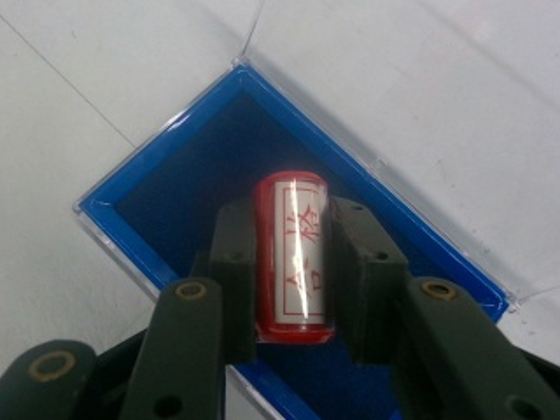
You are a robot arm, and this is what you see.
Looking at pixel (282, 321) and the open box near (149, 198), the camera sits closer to pixel (282, 321).
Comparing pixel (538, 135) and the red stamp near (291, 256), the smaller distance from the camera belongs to the red stamp near (291, 256).
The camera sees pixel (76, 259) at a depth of 13.8 centimeters.
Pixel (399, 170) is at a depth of 16.4 centimeters.
